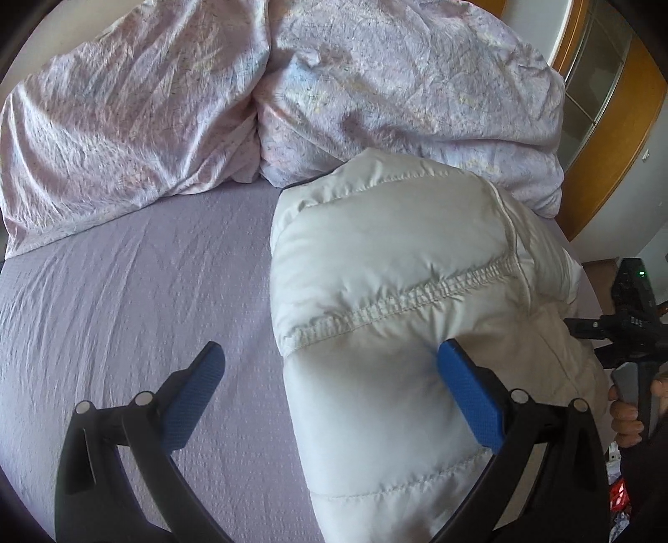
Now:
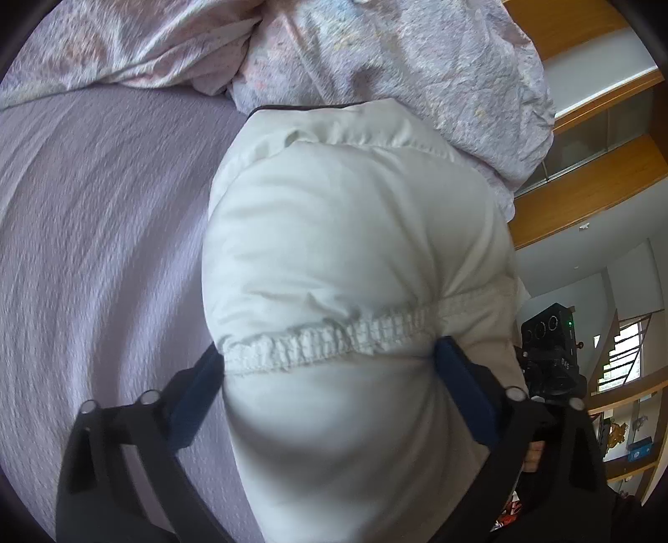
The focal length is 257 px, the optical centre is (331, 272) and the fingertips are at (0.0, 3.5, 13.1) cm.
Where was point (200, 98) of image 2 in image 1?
[243, 187]
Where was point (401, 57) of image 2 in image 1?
[371, 91]
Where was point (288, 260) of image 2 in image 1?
[305, 281]
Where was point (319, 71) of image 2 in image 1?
[315, 135]
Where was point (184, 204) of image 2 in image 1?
[251, 266]
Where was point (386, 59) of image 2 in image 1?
[358, 101]
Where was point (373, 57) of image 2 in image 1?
[347, 104]
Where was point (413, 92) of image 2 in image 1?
[395, 114]
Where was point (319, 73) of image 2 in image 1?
[316, 137]
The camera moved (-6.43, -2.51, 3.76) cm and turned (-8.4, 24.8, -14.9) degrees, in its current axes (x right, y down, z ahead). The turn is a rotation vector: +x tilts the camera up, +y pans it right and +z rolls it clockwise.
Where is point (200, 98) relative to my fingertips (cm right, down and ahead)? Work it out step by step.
Match in image 1: (243, 187)
Lens distortion: too large to triangulate
Depth by eye: about 17.0 cm
Right of the camera: about -11.8 cm
Down from the camera: about -15.7 cm
Offset = (right, down, depth) - fingertips = (-11.8, -15.7, 17.0) - (0.0, 3.5, 13.1) = (-11.8, -19.2, 3.9) cm
Between the fingers? no
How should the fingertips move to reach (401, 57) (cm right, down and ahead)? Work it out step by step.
Match in image 1: (371, 91)
Lens distortion: significant, but it mostly cancels in the depth
Without the rotation = (371, 91) rotated by (8.4, -24.8, 14.9) degrees = (314, 35)
Parallax in x = 314 - 401 = -87 px
Pixels from centre = 314 - 331 = -17 px
Depth = (focal length * move right - pixels from centre * move ahead) / parallax = (257 * (-6.43) - (-17) * 3.76) / (-87) = (-1652.51 - (-63.92)) / (-87) = -1588.59 / (-87) = 18.3 cm
Right of the camera: about 7.1 cm
Down from the camera: about -21.5 cm
Offset = (right, down, depth) - fingertips = (7.1, -21.5, 18.3) - (0.0, 3.5, 13.1) = (7.1, -25.0, 5.2) cm
Between the fingers? no
